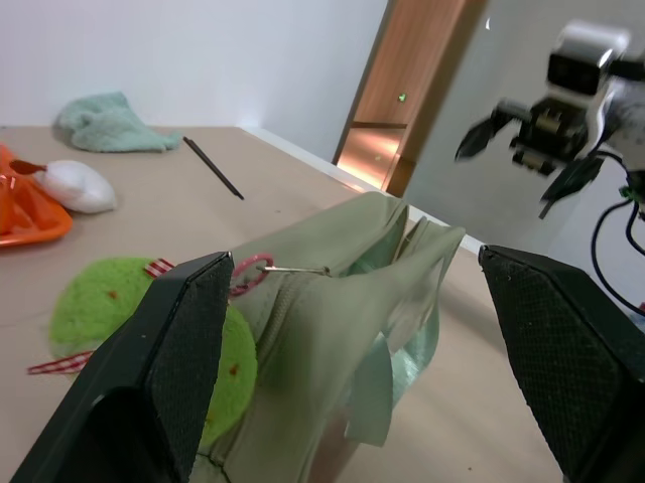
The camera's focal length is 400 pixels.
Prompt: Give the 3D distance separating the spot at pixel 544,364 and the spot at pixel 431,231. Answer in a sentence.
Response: Taking depth into account, the spot at pixel 544,364 and the spot at pixel 431,231 are 17.4 cm apart.

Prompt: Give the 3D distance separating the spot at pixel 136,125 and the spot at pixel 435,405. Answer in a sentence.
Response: Taking depth into account, the spot at pixel 136,125 and the spot at pixel 435,405 are 56.6 cm apart.

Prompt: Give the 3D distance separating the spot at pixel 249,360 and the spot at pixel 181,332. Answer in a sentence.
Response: Taking depth into account, the spot at pixel 249,360 and the spot at pixel 181,332 are 5.4 cm apart.

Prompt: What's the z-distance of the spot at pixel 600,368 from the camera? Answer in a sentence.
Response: The spot at pixel 600,368 has a depth from the camera of 6.1 cm.

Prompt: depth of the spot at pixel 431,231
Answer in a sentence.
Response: The spot at pixel 431,231 lies at roughly 24.4 cm from the camera.

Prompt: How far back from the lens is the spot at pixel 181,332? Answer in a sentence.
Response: The z-distance from the camera to the spot at pixel 181,332 is 6.8 cm.

